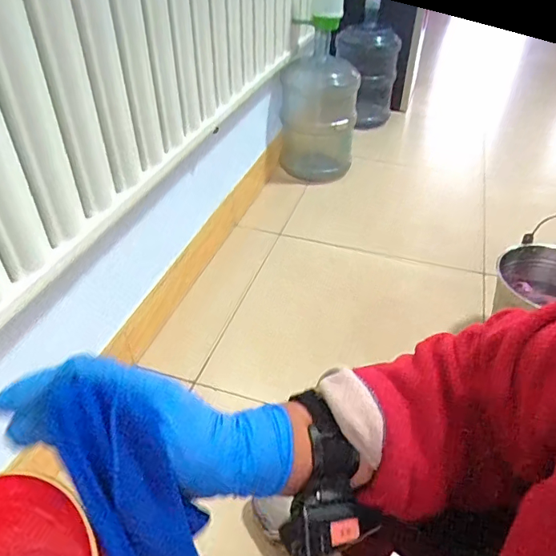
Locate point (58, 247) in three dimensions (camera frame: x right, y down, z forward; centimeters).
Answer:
(-32.9, -4.6, 72.0)

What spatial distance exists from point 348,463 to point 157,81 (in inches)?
30.87

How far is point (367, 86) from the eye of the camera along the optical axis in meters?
1.77

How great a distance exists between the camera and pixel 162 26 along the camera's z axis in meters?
0.86

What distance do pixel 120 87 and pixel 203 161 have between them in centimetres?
51.5

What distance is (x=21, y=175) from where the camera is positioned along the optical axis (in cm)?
63.0

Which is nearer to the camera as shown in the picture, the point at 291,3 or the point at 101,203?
the point at 101,203

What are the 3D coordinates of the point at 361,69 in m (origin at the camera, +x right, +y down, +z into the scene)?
(0.282, -0.704, 1.622)

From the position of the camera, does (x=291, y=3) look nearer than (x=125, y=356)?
No

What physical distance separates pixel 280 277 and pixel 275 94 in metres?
0.66

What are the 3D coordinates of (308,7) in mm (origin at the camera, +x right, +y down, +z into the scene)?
(97, -869, 1545)

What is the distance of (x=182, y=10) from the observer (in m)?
0.92

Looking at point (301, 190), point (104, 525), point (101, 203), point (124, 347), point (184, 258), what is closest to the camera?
point (104, 525)

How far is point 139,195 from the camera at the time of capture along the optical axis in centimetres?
92.5

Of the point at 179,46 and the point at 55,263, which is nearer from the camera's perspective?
the point at 55,263

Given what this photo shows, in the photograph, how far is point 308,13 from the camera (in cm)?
155.4

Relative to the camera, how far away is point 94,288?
4.552ft

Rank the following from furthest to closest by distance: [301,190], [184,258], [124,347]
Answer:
[301,190], [184,258], [124,347]

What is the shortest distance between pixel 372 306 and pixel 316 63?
0.88 metres

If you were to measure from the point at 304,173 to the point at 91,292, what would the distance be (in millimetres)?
817

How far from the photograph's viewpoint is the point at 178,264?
4.452ft

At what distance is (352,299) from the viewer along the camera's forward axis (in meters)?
1.29

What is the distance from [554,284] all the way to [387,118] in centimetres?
125.4
